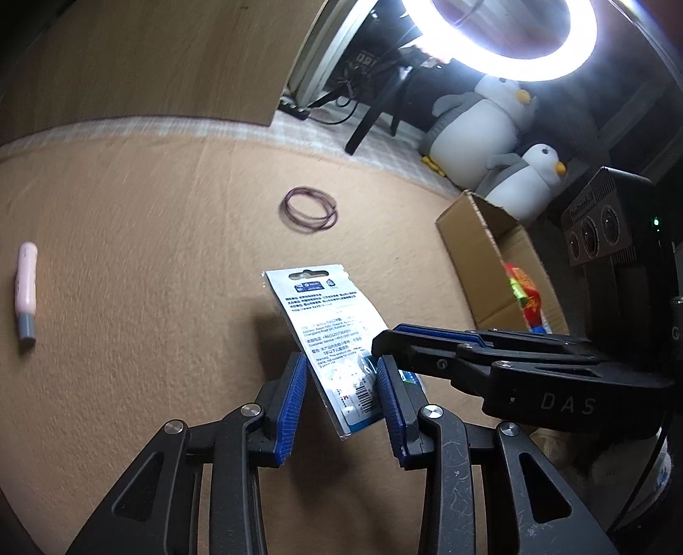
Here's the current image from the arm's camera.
From where this photo was taken, how far away is the spot at pixel (453, 100)? Answer: 0.361 m
Please compute the straight-line distance between the open cardboard box at (482, 256) and the spot at pixel (503, 373). Answer: 0.221 m
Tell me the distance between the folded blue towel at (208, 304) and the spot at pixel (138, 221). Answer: Not in the image
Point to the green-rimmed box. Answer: Not in frame
